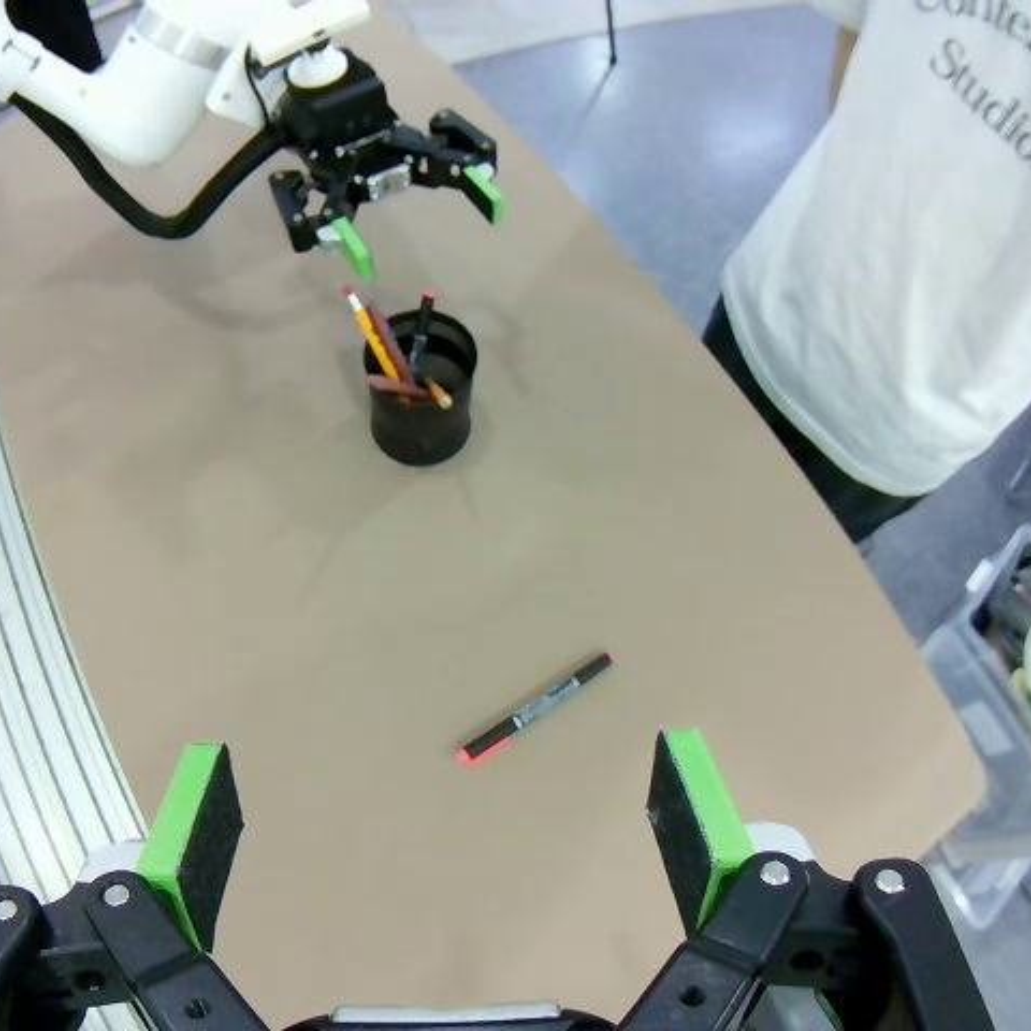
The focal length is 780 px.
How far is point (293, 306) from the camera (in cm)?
68.4
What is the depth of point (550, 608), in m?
0.58
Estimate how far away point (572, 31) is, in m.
2.31
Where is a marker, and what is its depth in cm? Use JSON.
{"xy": [538, 705], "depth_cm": 54.6}
